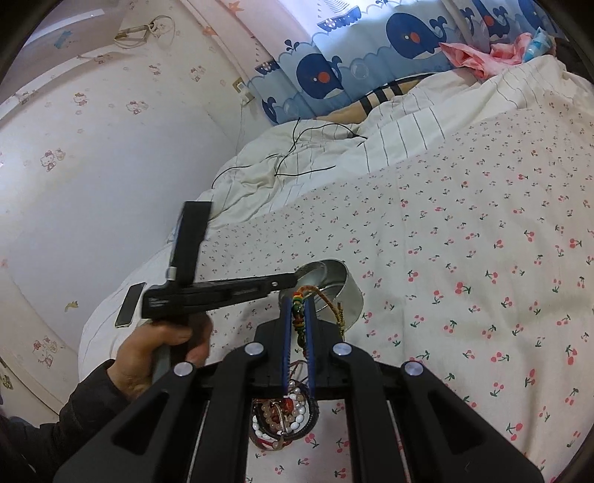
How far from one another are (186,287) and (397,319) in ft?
0.661

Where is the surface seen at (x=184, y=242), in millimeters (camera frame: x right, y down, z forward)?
(-100, -6, 184)

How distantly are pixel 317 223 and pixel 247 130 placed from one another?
89.3cm

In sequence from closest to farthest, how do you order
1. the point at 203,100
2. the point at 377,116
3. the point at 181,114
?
the point at 377,116, the point at 181,114, the point at 203,100

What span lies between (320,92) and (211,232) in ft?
2.520

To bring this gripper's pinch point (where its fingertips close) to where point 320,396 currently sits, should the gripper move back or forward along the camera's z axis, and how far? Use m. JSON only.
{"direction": "back", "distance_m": 0.067}

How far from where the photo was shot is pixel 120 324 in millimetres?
442

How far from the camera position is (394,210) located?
350 millimetres

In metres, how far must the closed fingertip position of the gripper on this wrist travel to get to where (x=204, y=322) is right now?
0.126

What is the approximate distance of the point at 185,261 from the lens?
183 mm

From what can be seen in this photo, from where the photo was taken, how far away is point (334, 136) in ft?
2.775

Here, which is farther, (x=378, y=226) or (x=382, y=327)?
(x=378, y=226)

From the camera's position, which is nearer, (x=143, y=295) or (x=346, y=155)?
(x=143, y=295)

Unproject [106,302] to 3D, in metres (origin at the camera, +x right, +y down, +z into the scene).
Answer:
(-0.630, 0.174, 0.536)

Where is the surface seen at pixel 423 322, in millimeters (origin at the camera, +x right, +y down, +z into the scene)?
(114, 66, 179)

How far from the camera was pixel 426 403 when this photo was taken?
4.6cm

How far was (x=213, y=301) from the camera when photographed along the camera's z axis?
182 mm

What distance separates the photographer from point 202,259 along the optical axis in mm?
606

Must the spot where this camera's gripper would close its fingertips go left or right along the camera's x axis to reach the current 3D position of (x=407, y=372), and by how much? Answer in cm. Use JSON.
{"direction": "right", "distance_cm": 3.4}

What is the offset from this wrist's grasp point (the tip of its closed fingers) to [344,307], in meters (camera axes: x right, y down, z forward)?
(0.050, 0.028, 0.119)

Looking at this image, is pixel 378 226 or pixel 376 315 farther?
pixel 378 226

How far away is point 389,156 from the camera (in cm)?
51.2

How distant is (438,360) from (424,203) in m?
0.249

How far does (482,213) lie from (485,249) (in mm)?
65

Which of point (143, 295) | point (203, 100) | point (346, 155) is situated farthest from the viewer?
point (203, 100)

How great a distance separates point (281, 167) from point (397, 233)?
641mm

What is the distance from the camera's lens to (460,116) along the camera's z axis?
0.384m
